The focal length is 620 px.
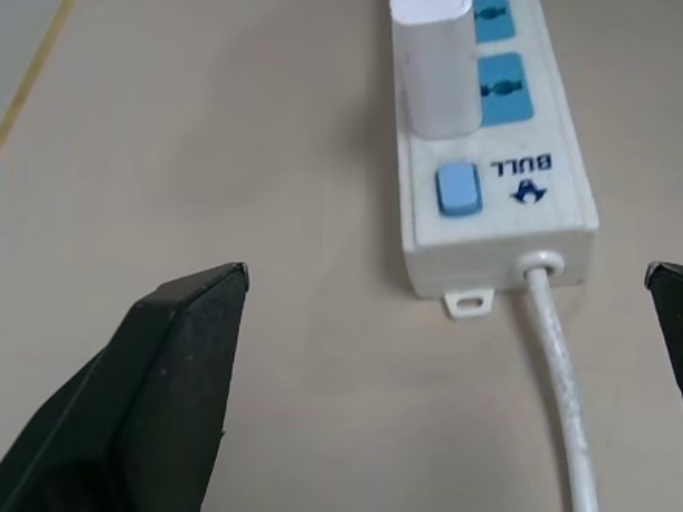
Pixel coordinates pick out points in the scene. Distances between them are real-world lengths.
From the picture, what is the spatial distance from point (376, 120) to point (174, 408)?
0.619ft

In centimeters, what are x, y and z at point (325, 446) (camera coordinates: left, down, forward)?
(0.5, 5.6, 18.4)

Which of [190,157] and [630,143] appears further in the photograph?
[190,157]

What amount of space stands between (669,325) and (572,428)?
83 millimetres

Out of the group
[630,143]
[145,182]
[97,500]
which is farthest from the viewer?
[145,182]

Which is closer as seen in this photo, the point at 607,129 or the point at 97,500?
the point at 97,500

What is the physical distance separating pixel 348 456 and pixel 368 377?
0.081 ft

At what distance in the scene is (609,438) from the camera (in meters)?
0.166

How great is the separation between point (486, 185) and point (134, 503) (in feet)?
0.456

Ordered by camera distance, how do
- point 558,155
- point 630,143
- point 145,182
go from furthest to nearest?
point 145,182 > point 630,143 > point 558,155

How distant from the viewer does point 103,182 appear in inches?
10.36

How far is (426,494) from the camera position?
0.171 m

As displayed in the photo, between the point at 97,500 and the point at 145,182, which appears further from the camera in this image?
the point at 145,182

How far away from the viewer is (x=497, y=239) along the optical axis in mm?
172

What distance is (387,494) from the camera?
173mm

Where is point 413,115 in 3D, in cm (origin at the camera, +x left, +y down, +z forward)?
(-2.3, -4.4, 18.9)

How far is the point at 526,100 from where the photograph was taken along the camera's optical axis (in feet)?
0.625

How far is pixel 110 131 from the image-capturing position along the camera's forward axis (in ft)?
0.913

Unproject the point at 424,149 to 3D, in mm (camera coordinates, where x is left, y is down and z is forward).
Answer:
(-26, -33, 190)

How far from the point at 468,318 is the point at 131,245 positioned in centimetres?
13.2

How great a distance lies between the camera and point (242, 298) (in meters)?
0.102

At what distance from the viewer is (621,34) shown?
0.789ft

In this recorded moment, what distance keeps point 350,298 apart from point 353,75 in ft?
0.350
